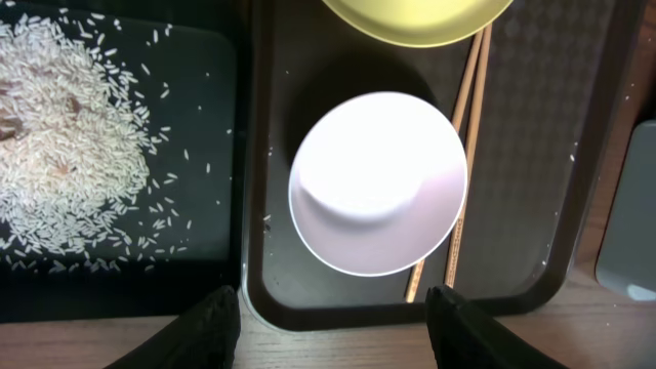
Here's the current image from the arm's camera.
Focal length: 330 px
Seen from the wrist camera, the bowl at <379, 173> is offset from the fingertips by 4 cm to the right.
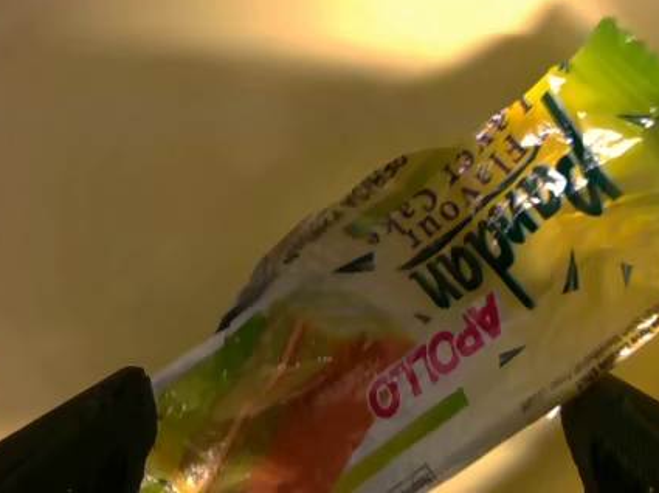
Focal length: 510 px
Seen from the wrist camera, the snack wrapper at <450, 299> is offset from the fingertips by 2 cm to the right.
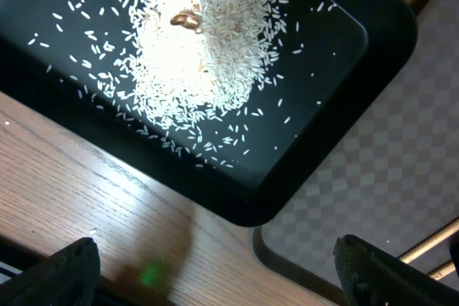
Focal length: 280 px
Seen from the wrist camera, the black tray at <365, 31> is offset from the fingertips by 11 cm to the right.
